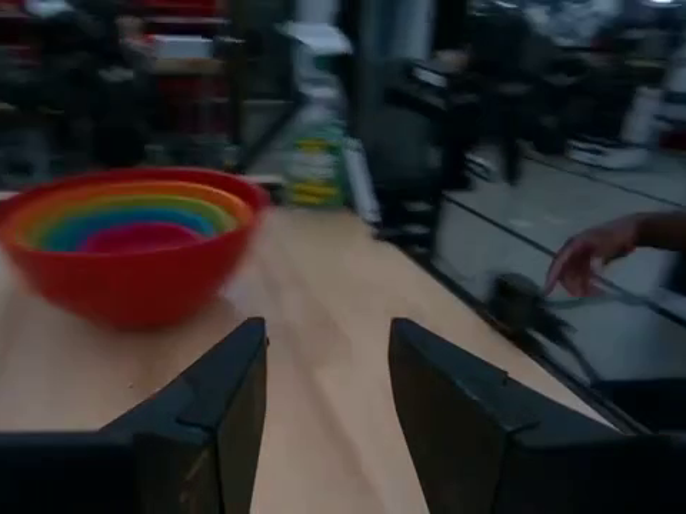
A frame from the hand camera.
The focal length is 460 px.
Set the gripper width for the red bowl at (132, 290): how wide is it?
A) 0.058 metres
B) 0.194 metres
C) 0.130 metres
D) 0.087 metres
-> B)
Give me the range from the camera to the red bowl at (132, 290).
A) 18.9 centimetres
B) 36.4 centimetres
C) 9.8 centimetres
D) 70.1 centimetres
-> B)
